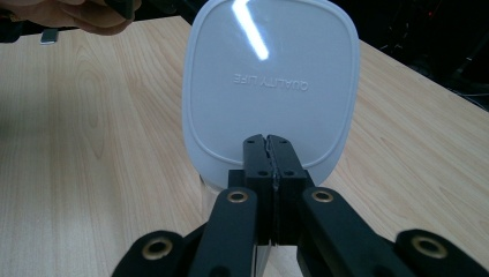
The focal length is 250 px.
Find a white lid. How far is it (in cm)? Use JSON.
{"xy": [270, 75], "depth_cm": 11.5}
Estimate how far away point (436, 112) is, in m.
0.341
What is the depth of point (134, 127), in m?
0.282
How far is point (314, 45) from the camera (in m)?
0.110
